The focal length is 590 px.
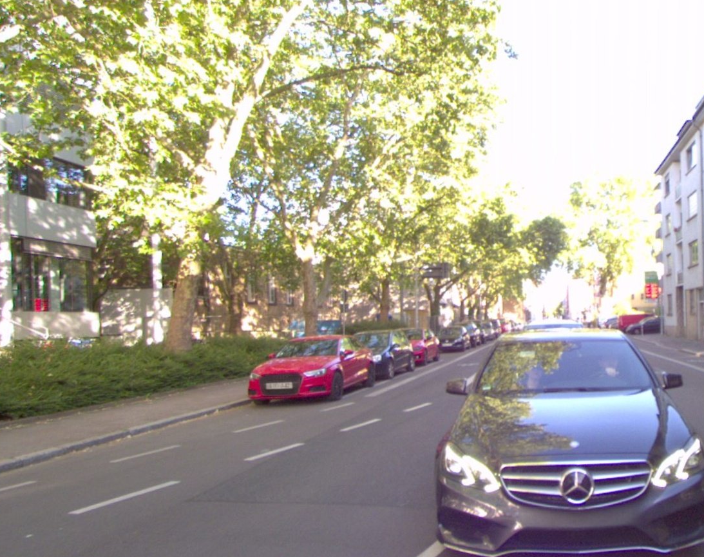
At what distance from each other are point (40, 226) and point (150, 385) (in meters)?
18.4

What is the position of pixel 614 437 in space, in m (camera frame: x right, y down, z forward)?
(1.71, 1.04, 3.49)

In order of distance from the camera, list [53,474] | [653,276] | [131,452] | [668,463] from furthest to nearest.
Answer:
[653,276]
[131,452]
[53,474]
[668,463]

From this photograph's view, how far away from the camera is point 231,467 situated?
8008 millimetres

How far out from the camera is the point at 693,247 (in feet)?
104

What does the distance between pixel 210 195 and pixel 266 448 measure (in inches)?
370

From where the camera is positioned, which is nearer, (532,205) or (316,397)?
(316,397)

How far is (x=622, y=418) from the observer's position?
387 centimetres

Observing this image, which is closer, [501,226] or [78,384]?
[78,384]

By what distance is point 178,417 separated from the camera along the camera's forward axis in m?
12.7

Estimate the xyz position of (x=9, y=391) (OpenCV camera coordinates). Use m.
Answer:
(-5.29, 1.97, 12.03)

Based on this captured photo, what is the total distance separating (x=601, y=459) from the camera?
3201mm

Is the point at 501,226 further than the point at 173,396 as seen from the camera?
Yes

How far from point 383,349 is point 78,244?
1945cm

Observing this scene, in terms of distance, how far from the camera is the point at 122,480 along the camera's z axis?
800cm

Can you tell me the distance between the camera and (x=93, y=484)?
7.96 meters

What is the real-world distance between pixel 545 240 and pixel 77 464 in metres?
41.2

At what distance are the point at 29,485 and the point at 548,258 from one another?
46.0m

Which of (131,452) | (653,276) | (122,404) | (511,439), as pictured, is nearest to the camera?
(511,439)

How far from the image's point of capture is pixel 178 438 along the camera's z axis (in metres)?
10.9

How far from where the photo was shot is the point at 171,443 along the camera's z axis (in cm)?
1040

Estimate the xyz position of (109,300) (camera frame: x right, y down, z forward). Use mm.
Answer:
(-13911, 1611, 43672)

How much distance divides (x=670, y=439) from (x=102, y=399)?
11996mm
